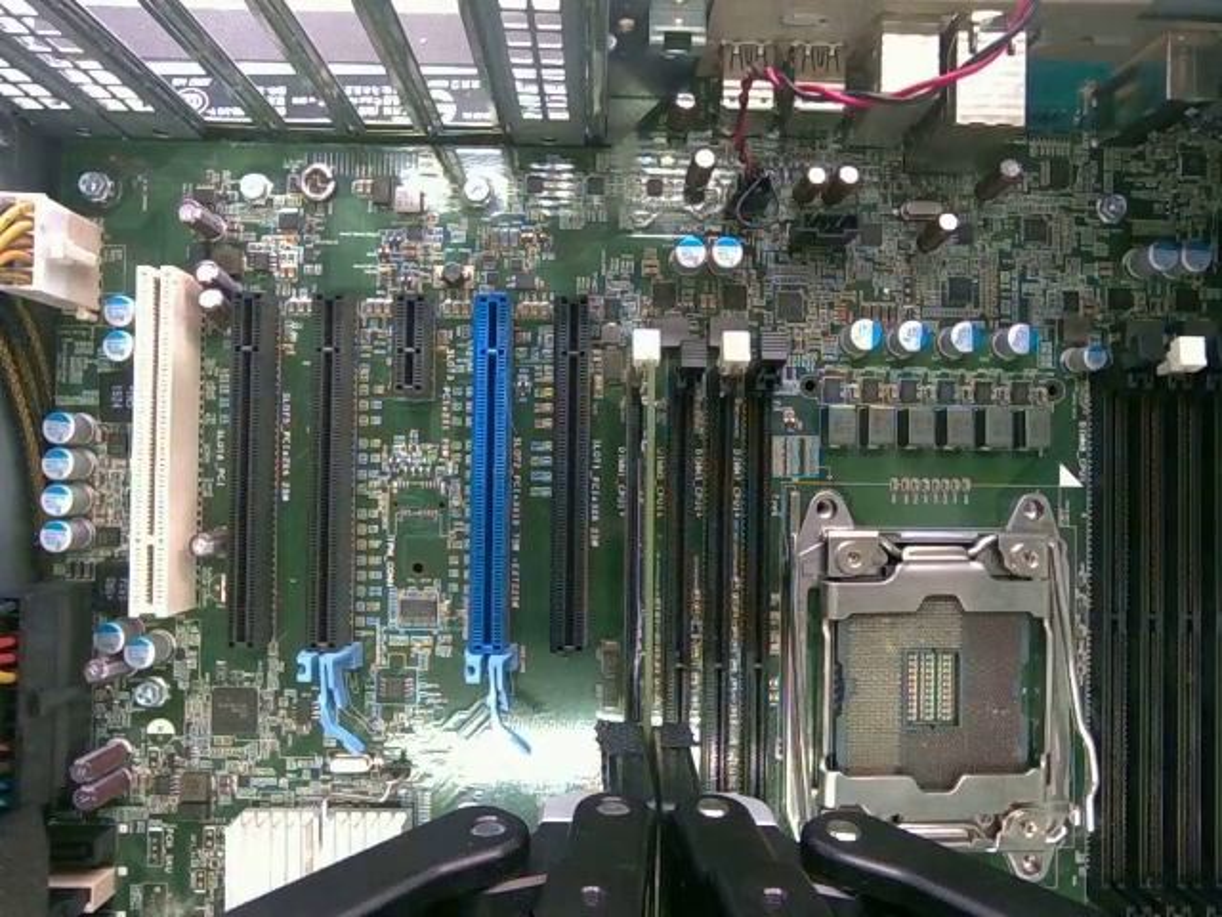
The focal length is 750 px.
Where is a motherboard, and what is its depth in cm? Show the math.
Pixel: (493, 453)
Endpoints: (44, 530), (1098, 516)
Size in pixels = √((1098 - 44)² + (530 - 516)²) = 1054 px
True size ≈ 27.7 cm
Distance from the camera = focal length × true size / size in pixels = 750 × 27.7 / 1054 = 19.7 cm
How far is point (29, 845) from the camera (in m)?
0.167
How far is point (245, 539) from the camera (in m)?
0.193
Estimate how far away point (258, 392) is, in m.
0.193
